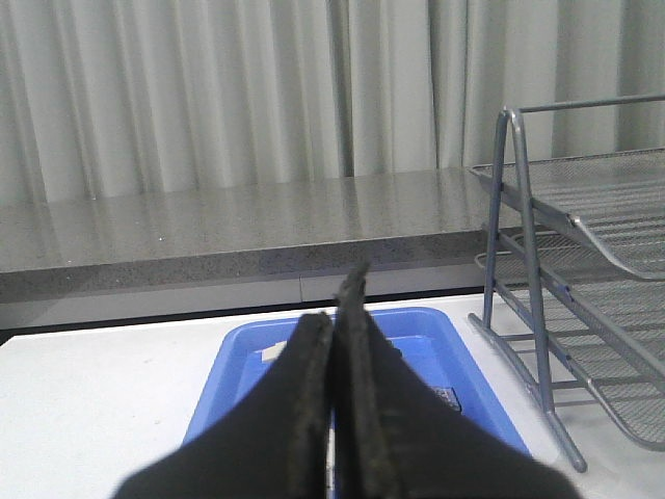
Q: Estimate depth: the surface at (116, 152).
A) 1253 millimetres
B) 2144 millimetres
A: A
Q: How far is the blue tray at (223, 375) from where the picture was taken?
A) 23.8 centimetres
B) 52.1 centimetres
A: B
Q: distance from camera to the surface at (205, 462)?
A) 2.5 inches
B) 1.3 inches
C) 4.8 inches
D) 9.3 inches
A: A
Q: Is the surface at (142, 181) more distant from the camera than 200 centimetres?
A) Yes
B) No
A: B
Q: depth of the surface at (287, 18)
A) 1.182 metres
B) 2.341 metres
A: A
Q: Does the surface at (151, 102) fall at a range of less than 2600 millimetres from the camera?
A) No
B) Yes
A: B
